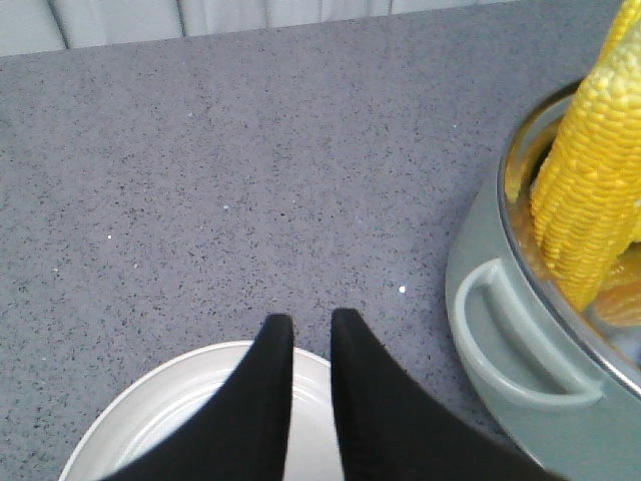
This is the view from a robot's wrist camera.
Input: Estimate how far from the lens the surface at (55, 119) is. A rough figure will do.
Output: About 0.49m.
Input: distance from camera to the surface at (486, 423)? A rough figure will do.
Output: Its depth is about 0.31m.
Input: What is the distance between the camera and the surface at (238, 28)? A rough figure will do.
Output: It's about 0.57m away.
